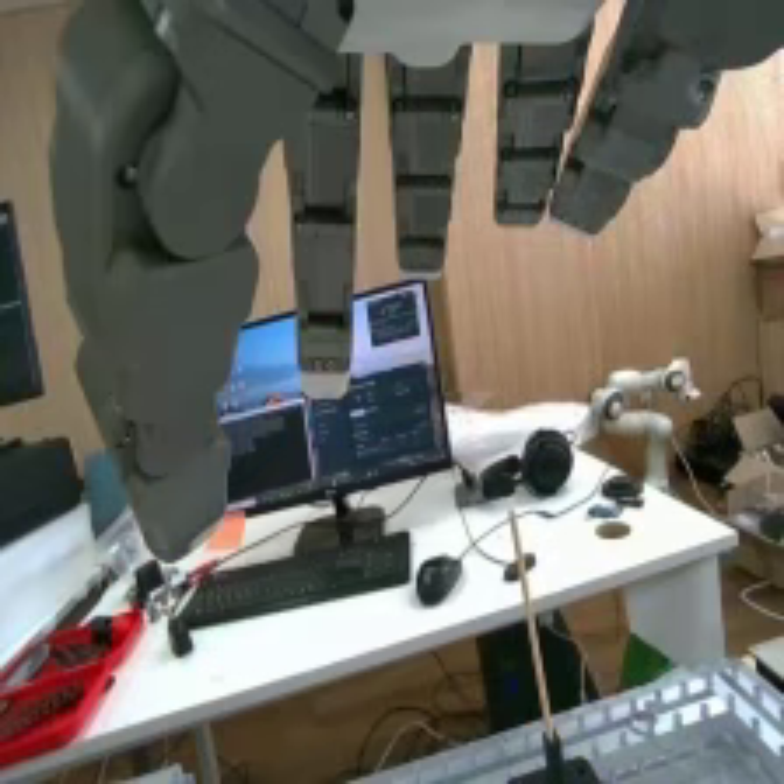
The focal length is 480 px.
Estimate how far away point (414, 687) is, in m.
1.75
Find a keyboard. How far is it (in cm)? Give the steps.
Pixel: (313, 579)
Opposite edges: (191, 603), (407, 558)
Apparent span = sqrt((407 - 191)^2 + (603 - 558)^2) = 221 px
True span ≈ 42.2 cm
Depth = focal length * true span / apparent span = 480 * 42.2 / 221 = 91.7 cm
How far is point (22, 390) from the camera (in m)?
1.05
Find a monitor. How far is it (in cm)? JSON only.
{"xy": [288, 446], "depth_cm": 105.2}
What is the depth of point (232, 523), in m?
1.03
